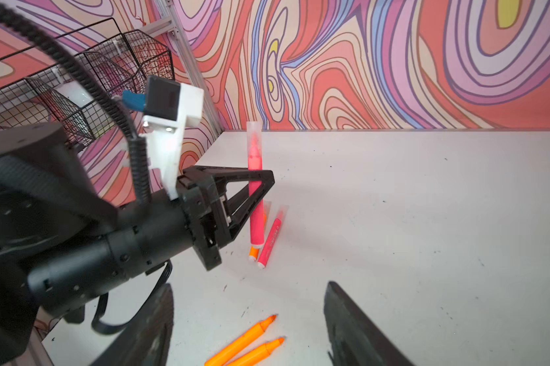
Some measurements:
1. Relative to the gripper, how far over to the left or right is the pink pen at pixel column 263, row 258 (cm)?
For the pink pen at pixel column 263, row 258: 2.7 cm to the right.
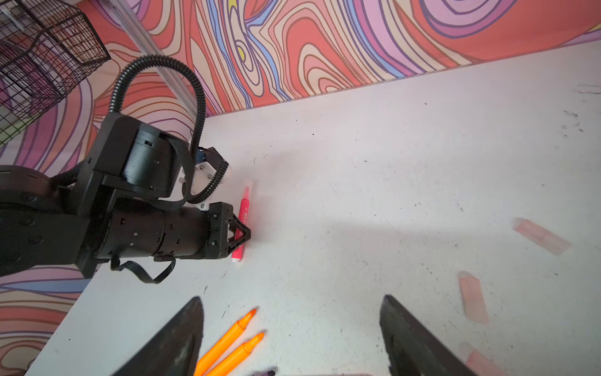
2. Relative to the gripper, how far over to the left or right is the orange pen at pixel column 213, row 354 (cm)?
For the orange pen at pixel column 213, row 354: 9.9 cm to the left.
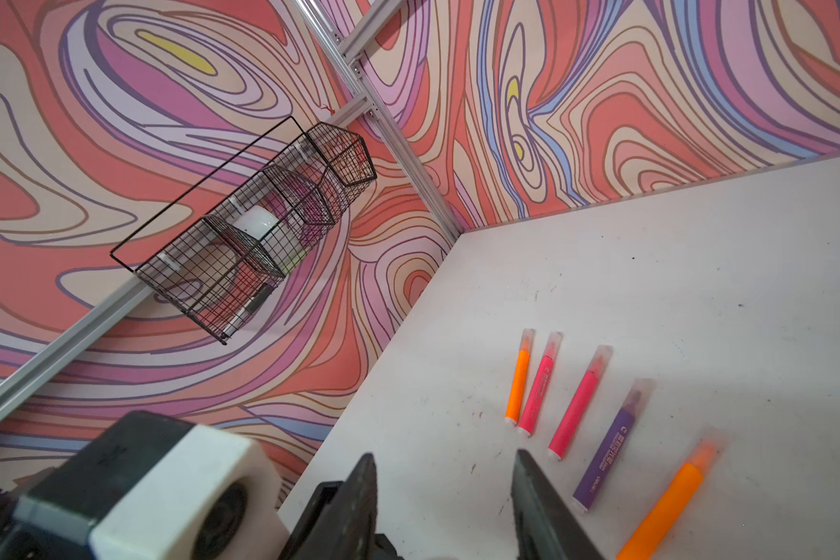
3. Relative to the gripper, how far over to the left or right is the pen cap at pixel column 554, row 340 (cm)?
For the pen cap at pixel column 554, row 340: 15.1 cm to the right.
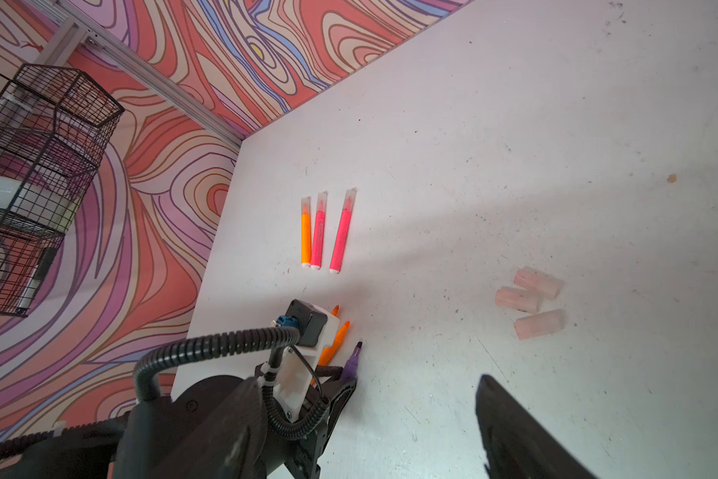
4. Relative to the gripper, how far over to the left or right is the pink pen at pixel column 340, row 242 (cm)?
For the pink pen at pixel column 340, row 242: 4.5 cm to the left.
